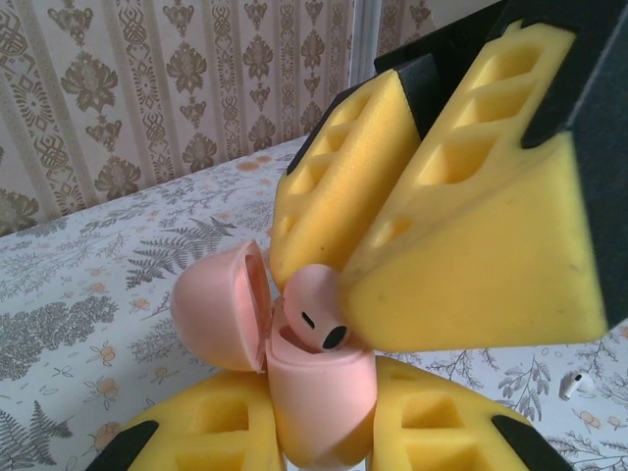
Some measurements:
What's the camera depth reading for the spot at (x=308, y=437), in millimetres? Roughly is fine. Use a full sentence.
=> From the lens, the spot at (x=308, y=437) is about 65 millimetres away.
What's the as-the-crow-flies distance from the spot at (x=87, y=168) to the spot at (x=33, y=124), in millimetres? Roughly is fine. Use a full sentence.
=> The spot at (x=87, y=168) and the spot at (x=33, y=124) sit about 82 millimetres from each other.
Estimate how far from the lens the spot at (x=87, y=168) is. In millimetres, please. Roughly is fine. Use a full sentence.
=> Relative to the camera, the spot at (x=87, y=168) sits at a depth of 525 millimetres.
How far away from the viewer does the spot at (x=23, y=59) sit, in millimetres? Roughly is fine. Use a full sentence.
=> In this image, the depth of the spot at (x=23, y=59) is roughly 430 millimetres.
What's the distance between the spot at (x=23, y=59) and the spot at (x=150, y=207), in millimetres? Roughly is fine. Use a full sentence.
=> The distance from the spot at (x=23, y=59) to the spot at (x=150, y=207) is 218 millimetres.
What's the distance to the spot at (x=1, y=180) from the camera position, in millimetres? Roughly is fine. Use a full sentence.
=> From the lens, the spot at (x=1, y=180) is about 457 millimetres away.
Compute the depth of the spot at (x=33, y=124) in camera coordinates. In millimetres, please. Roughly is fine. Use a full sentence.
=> The range from the camera to the spot at (x=33, y=124) is 460 millimetres.
